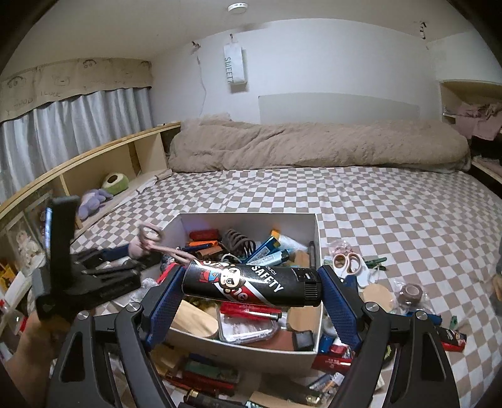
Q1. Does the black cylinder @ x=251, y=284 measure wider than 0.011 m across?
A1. Yes.

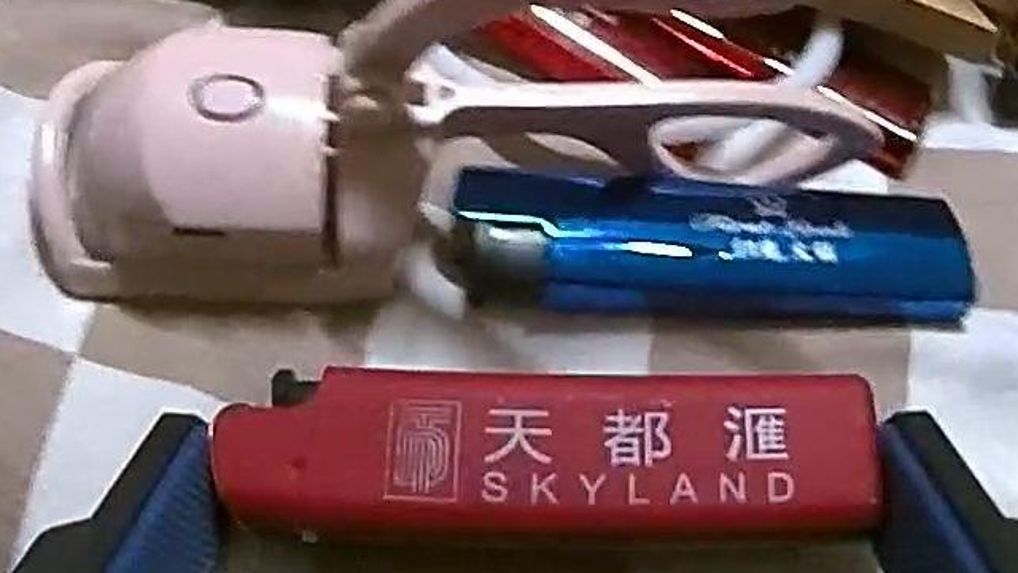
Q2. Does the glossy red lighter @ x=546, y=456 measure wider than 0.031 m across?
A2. No.

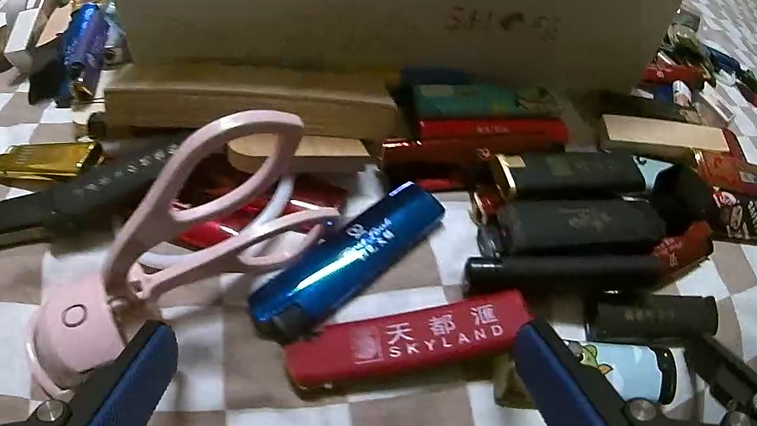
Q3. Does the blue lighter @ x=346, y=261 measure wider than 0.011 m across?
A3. Yes.

